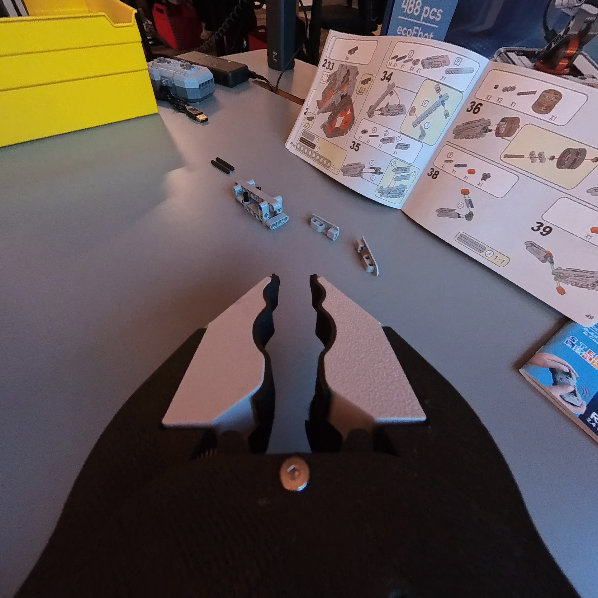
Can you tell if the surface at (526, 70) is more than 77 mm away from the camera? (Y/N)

Y

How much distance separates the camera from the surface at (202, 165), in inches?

around 11.9 in

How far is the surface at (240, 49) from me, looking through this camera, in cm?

around 248.8 cm

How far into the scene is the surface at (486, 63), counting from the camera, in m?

around 0.196 m

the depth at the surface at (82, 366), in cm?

around 16.2 cm

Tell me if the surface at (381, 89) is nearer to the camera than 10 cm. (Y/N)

N

